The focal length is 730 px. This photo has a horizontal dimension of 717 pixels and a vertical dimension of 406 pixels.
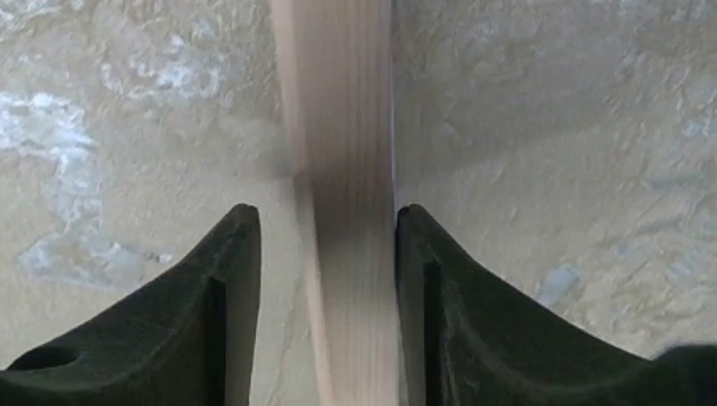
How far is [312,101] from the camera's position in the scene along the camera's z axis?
0.454 ft

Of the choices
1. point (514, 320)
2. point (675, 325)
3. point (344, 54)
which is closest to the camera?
point (514, 320)

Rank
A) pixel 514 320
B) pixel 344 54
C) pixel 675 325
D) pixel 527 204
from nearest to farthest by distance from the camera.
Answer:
pixel 514 320
pixel 344 54
pixel 527 204
pixel 675 325

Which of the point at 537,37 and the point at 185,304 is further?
the point at 537,37

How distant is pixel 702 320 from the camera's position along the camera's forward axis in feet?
0.62

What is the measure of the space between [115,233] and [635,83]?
0.12 metres

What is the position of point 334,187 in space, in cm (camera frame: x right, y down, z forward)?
(-0.5, -0.3, 15.0)

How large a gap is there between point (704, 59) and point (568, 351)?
3.44 inches

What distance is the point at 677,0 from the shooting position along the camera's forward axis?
0.13 metres

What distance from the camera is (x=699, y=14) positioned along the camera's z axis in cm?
13.3

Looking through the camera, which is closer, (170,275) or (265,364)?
(170,275)

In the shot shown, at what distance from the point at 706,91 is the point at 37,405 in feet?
0.45

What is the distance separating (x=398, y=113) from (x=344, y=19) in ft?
0.09

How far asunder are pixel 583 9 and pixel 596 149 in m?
0.03

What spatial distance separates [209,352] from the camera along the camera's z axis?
0.294 feet

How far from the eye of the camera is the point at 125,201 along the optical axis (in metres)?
0.16

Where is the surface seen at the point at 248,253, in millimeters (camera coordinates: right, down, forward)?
(-19, 8, 124)

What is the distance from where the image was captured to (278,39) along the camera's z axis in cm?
13.3

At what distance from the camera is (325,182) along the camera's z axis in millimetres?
150

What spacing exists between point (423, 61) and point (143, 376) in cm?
9.1

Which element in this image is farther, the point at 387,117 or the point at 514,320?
the point at 387,117

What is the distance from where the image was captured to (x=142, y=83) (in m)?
0.14

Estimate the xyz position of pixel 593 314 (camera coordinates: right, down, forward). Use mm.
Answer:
(58, 27, 187)
